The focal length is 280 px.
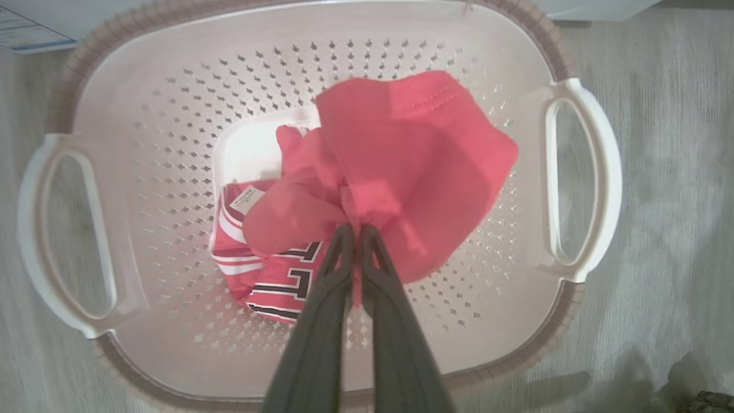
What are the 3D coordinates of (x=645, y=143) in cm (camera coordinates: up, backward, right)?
(10.3, -36.7, 38.1)

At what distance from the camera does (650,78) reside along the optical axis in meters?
0.358

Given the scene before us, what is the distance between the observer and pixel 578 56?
342mm

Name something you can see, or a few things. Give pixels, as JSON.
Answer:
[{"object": "red jersey", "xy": [270, 276]}, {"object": "plain red garment", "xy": [402, 155]}, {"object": "basket", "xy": [171, 86]}]

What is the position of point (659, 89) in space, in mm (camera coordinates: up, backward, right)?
(177, -361, 399)

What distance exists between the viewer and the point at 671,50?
0.358 m

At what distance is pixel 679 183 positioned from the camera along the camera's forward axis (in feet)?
1.245

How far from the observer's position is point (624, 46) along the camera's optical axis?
0.348m

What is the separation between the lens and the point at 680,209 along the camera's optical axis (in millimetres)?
382

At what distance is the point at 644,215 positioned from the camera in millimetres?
375

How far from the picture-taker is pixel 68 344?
31.0 centimetres
